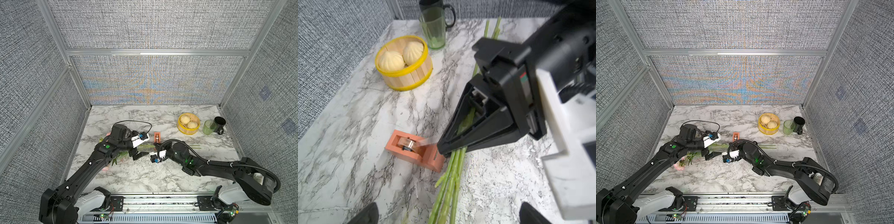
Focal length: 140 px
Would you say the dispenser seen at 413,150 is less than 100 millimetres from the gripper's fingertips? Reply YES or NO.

NO

